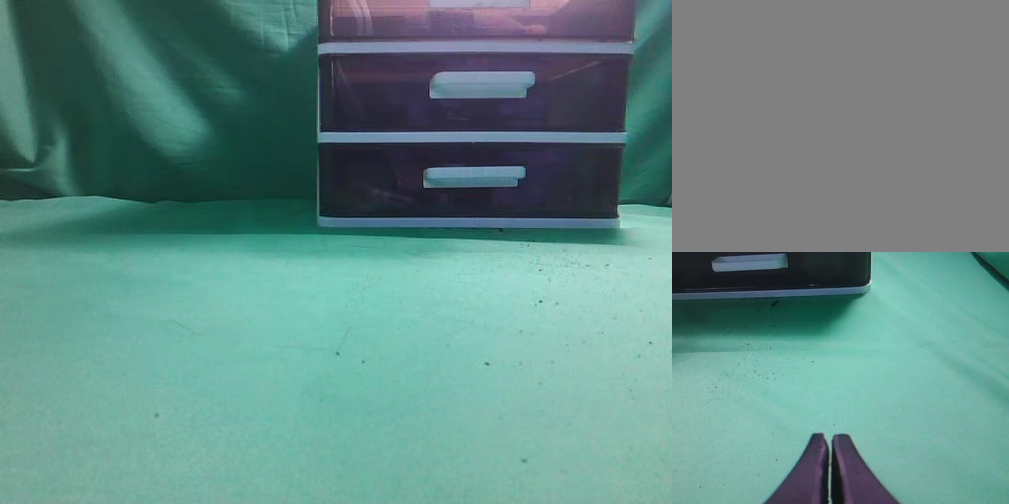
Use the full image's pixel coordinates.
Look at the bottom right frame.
Of the pair the bottom drawer @ 757,263 and the spot at pixel 975,476, the one farther out is the bottom drawer @ 757,263.
The image puts the spot at pixel 828,334 at a depth of 41 centimeters.
The segment joining the spot at pixel 972,311 and the spot at pixel 828,334 has a length of 19 centimeters.
Along the camera's viewing axis, the spot at pixel 808,268 is 46 centimeters out.
Of the spot at pixel 972,311 and the spot at pixel 865,438, the one nearer the lens is the spot at pixel 865,438.
In camera coordinates, the spot at pixel 952,401 has a depth of 31 centimeters.
